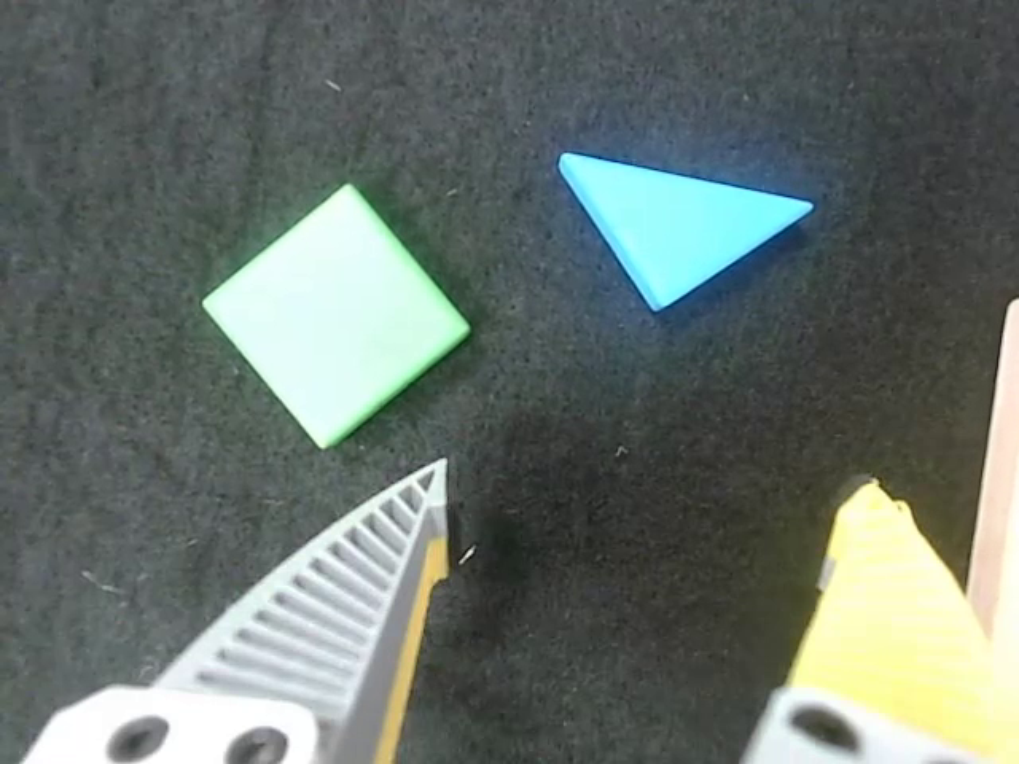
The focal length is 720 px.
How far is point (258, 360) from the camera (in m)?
0.131
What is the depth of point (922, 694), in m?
0.079
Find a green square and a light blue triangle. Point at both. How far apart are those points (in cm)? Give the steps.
Green square: pixel (336, 312), depth ≈ 13.1 cm
Light blue triangle: pixel (685, 228), depth ≈ 13.3 cm
Offset across the image ≈ 6.6 cm
Depth offset = 13.3 - 13.1 = 0.2 cm
Distance = √(offset across the image² + depth offset²) = √(6.6² + 0.2²) = 6.6 cm
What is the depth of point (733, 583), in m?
0.141
